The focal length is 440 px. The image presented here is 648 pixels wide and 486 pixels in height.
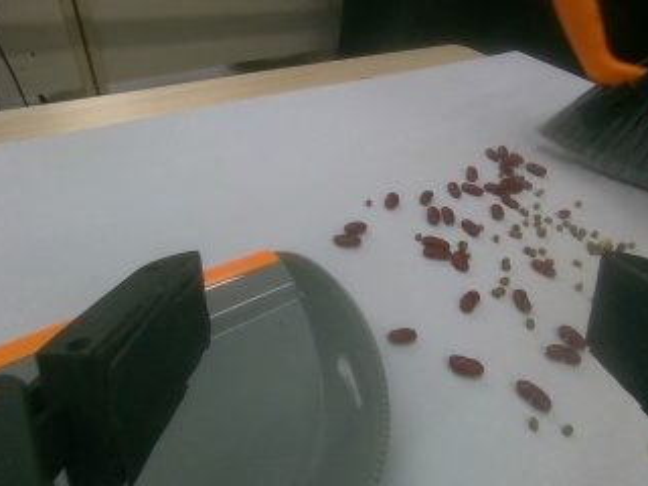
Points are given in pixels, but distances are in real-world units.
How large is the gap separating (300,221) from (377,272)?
61mm

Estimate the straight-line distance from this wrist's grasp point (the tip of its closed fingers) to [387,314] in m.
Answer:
0.118

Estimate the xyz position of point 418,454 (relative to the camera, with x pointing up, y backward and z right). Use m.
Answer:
(-0.084, -0.172, 0.038)

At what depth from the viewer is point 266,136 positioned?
350 mm

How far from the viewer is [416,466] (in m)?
0.168

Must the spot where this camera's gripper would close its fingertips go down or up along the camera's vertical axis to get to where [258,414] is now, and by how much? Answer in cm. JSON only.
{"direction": "down", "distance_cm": 6.1}

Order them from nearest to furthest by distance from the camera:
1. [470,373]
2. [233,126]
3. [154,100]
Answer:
[470,373] → [233,126] → [154,100]

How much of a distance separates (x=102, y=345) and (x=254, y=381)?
134mm

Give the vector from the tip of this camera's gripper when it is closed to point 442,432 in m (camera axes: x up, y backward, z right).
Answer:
(-0.071, -0.066, 0.032)

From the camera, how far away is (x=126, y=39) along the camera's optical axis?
1.328 m

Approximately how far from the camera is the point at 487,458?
172mm

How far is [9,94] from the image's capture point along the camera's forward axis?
3.844 ft

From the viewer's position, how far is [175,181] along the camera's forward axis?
0.296 m

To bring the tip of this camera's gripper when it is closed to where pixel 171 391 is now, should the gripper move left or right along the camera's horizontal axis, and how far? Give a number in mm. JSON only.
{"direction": "left", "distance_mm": 44}

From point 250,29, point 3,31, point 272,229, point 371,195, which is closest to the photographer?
point 272,229

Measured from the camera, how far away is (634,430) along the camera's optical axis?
184 mm

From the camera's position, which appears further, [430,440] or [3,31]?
[3,31]

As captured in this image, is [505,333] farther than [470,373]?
Yes

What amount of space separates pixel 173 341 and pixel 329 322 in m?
0.130

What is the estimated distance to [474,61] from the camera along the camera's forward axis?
0.546 meters

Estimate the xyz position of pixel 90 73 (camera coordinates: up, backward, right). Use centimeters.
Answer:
(49.5, -132.4, -68.0)

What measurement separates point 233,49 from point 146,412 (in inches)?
63.80

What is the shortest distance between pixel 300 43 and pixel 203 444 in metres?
1.665

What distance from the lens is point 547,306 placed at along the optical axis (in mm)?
237

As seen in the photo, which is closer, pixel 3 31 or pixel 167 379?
pixel 167 379

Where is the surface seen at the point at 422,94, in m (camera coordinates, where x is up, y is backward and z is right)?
(0.155, -0.450, 0.103)

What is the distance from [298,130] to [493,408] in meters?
0.258
